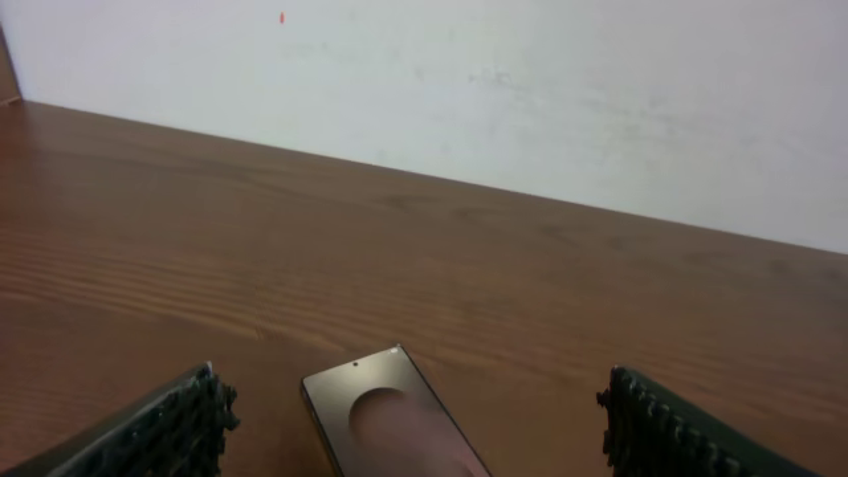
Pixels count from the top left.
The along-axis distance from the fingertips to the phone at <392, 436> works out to 10.8 centimeters.
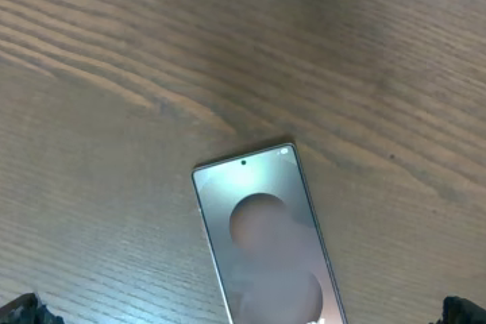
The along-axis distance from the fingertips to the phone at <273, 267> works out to 17.7 centimeters.
